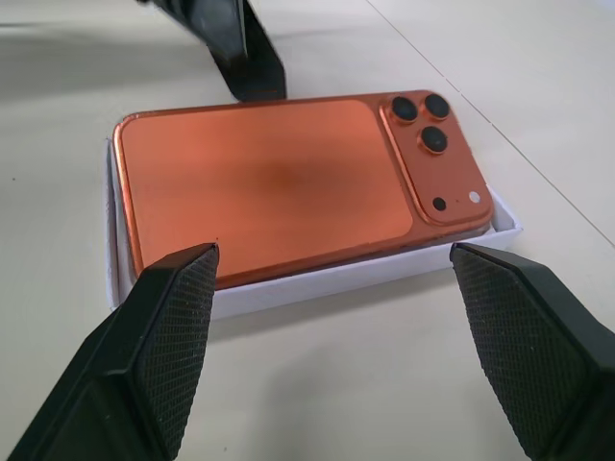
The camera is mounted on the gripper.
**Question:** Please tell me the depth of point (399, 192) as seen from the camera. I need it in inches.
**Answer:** 6.8 in

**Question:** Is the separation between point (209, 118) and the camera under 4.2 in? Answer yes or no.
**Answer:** No

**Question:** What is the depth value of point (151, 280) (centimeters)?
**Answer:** 7.2 cm

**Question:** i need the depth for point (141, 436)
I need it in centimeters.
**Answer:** 6.0 cm

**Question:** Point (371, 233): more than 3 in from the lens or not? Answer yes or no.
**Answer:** Yes

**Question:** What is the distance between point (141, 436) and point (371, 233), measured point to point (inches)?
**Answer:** 4.7 in

